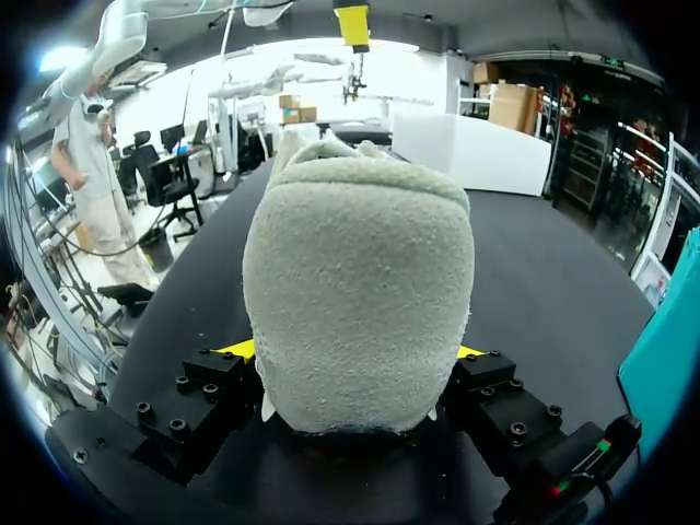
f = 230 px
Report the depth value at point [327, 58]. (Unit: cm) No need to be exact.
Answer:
112 cm
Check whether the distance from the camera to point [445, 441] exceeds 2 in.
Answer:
Yes
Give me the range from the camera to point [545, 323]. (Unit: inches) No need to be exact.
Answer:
5 in
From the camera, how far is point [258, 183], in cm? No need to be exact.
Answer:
42 cm
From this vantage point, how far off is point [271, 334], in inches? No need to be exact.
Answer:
2 in
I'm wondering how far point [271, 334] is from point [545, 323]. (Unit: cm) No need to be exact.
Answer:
21 cm
